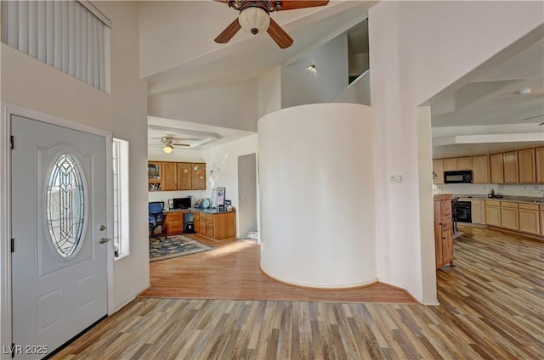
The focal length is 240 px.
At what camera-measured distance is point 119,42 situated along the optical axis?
307 centimetres

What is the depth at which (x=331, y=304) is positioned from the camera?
300cm

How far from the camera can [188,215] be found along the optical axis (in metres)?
7.94

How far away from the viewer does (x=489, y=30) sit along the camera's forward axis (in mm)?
1856

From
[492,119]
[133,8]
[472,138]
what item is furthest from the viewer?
[472,138]

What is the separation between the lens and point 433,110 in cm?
377

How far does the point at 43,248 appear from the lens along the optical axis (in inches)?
84.4

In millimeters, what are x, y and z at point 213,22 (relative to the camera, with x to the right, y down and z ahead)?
(-795, -2154, 3225)

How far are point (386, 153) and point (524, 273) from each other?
3036 millimetres

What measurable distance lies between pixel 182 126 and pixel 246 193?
2.71 m

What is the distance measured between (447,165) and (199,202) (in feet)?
29.1

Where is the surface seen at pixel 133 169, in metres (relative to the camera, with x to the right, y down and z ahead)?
(-1.93, -0.15, 3.27)

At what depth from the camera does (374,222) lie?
3.58 metres

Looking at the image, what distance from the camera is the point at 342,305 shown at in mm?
2975

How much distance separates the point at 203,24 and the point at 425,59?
2.89 metres

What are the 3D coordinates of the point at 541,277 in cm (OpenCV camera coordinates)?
(414, 149, 362)

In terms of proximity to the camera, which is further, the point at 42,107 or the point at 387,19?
the point at 387,19

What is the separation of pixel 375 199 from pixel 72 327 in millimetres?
3968

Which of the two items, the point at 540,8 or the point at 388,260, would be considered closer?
the point at 540,8

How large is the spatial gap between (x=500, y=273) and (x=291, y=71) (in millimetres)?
5524

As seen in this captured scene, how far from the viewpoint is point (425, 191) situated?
297 cm

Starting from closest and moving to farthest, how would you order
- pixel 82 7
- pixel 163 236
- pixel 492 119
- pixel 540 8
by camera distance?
pixel 540 8, pixel 82 7, pixel 492 119, pixel 163 236

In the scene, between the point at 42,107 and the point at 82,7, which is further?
the point at 82,7
